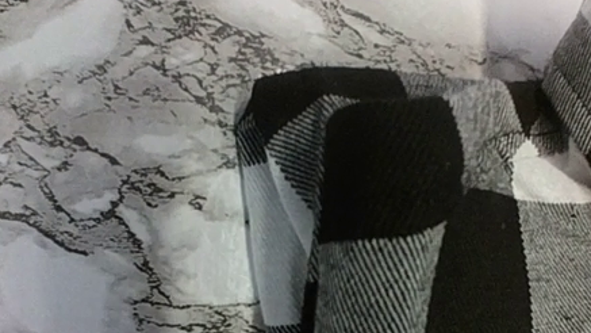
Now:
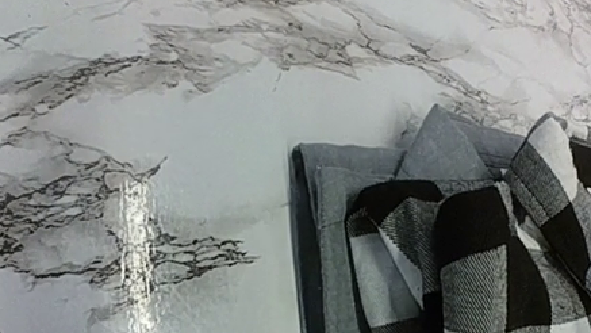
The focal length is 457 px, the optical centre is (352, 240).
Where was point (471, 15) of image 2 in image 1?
out of view
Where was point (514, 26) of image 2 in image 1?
out of view
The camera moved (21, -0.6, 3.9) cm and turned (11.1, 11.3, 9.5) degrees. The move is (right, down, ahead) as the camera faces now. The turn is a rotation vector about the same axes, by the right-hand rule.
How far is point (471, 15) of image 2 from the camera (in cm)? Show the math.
Match in image 1: out of view, so can't triangulate
Depth by eye ≈ 32.0 cm
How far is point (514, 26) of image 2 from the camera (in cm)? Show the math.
Match in image 1: out of view, so can't triangulate
Depth by eye ≈ 35.1 cm
